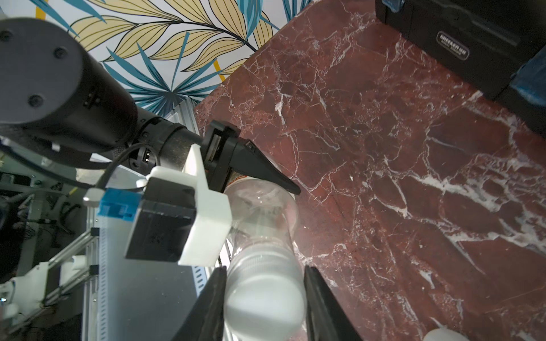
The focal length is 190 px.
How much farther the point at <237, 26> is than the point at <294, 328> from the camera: 0.508 meters.
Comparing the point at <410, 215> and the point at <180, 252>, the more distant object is the point at <410, 215>.
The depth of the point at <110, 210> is 0.091 meters.
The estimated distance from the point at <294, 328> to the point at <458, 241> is 0.350 meters.
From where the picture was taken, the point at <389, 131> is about 0.371 meters away.
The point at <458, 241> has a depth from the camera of 0.289 meters.
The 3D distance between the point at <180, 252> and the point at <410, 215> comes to 0.365 meters.
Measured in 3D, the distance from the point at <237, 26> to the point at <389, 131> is 0.516 meters.
